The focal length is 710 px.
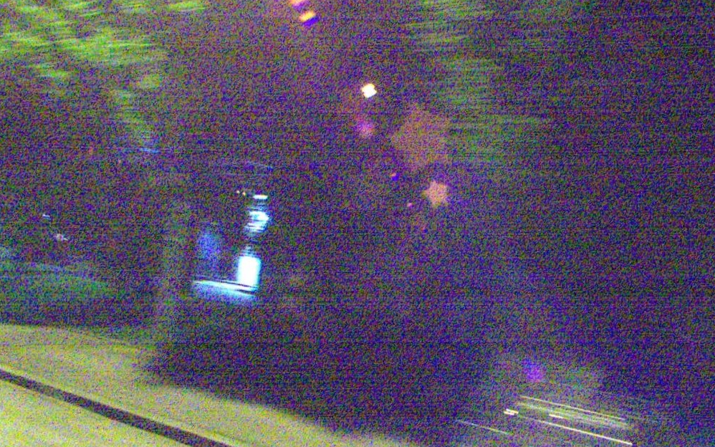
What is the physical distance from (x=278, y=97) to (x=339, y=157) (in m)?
1.02

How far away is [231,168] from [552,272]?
171 inches

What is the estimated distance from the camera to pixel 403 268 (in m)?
21.2

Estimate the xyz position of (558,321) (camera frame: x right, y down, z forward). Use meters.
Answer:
(2.36, 1.10, 8.02)

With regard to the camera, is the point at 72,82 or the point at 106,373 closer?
the point at 106,373

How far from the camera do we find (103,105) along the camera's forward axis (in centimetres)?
1176

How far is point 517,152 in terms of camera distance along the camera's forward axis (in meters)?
6.92

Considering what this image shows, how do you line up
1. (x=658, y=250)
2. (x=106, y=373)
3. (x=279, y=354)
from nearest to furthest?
(x=658, y=250), (x=106, y=373), (x=279, y=354)

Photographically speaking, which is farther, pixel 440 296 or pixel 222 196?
pixel 440 296

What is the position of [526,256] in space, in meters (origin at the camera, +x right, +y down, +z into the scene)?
(1.82, 0.34, 7.42)

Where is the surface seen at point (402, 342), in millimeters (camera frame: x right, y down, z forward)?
(802, 1988, 12227)

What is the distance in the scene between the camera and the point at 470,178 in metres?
7.63

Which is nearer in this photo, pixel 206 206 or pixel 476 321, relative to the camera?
pixel 206 206

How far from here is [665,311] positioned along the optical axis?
7200mm

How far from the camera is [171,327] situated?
10949mm

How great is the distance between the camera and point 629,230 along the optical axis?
6577 millimetres

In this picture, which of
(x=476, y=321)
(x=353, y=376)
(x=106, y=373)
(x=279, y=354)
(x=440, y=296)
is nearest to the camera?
(x=106, y=373)

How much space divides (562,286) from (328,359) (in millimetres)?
3866

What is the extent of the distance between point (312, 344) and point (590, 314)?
4966 mm

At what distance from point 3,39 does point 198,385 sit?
7026mm

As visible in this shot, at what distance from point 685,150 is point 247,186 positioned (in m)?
5.54

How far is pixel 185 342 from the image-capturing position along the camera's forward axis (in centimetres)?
1070

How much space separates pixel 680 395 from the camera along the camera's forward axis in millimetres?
9271
